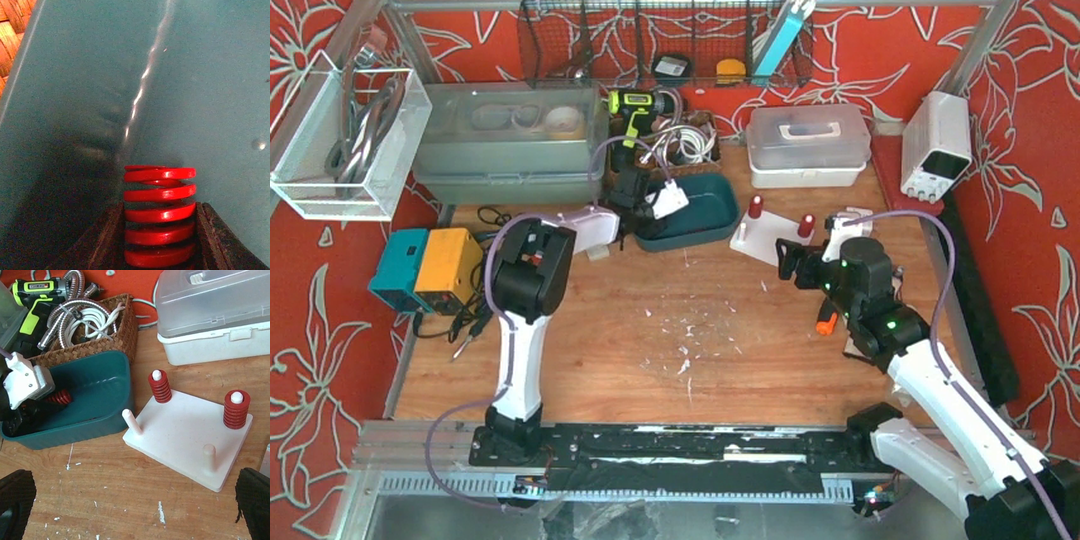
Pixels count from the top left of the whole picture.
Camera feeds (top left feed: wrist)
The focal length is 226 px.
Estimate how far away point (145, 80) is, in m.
0.127
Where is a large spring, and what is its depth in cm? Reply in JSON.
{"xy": [160, 192], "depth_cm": 7.9}
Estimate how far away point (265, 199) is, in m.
0.094
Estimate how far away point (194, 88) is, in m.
0.117
